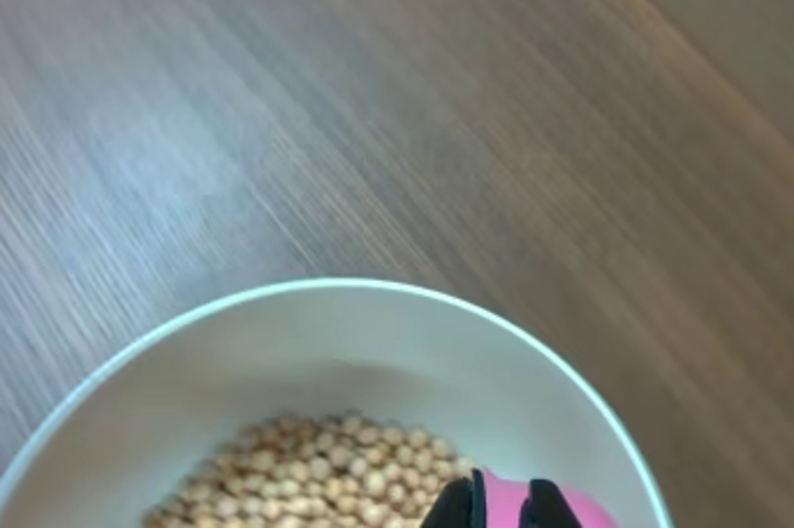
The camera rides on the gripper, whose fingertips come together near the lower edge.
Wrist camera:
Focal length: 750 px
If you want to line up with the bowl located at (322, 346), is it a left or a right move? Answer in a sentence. To bring the tool in line with the bowl, nudge it left.
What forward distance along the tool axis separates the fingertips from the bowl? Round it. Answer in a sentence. The fingertips would draw level with the bowl after a forward move of 12 centimetres.
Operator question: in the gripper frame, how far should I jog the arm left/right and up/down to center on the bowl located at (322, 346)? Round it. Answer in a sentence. In the gripper frame, pointing the fingers straight at the bowl located at (322, 346) calls for a shift of 6 centimetres to the left and 5 centimetres down.
